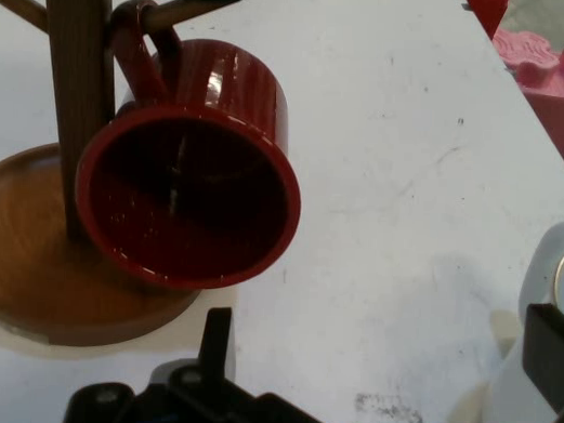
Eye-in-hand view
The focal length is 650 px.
Depth of the spot at pixel [95, 366] from the viewer in centimetres?
It's about 32.3 centimeters away.
Where along the depth axis is the spot at pixel [497, 339], counting from the camera in centimetres?
Close to 37.5 centimeters.
which one closer to camera, the spot at pixel [423, 78] or the spot at pixel [165, 49]?
The spot at pixel [165, 49] is in front.
The spot at pixel [329, 130]: more than 30 centimeters from the lens or not?
Yes.
Answer this for the image: the spot at pixel [319, 380] closer to the camera than the spot at pixel [537, 89]?
Yes.
dist the spot at pixel [497, 339] to the spot at pixel [537, 89] in centimetres?
My estimate is 83.4 centimeters.
How far from the spot at pixel [165, 49] is the spot at pixel [329, 130] in centimetres?
Roughly 21.4 centimeters.
